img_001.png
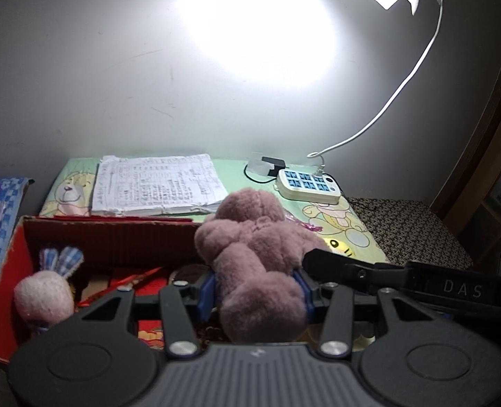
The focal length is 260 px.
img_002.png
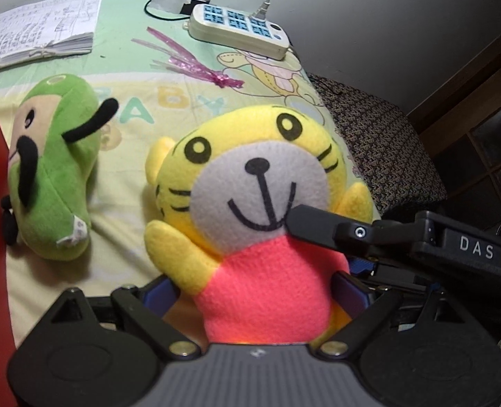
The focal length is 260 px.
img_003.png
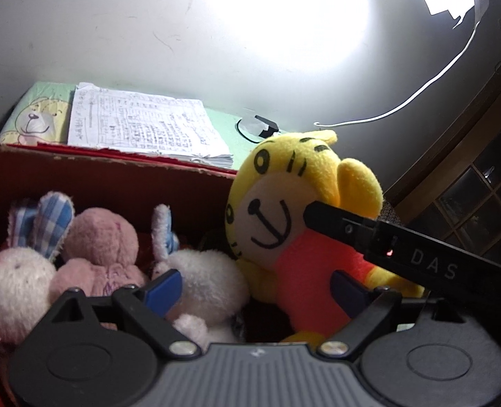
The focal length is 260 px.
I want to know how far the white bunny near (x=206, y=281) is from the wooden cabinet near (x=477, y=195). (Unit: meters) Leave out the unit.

1.600

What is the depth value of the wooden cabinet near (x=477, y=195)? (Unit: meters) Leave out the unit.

1.050

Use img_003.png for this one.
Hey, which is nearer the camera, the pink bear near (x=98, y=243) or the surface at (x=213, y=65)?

pink bear near (x=98, y=243)

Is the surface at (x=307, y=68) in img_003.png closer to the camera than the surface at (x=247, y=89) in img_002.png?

No.

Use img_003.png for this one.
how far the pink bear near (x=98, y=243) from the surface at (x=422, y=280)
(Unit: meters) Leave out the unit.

0.177

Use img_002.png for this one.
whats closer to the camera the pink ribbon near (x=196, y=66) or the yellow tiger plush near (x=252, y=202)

yellow tiger plush

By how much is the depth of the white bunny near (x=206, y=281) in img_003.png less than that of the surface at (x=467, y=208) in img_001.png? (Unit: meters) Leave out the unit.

0.927

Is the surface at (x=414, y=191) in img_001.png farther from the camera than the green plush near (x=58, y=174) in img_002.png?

Yes.

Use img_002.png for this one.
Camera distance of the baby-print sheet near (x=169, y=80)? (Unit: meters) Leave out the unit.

0.262

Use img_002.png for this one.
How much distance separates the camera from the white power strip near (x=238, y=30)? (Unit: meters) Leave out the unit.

0.324

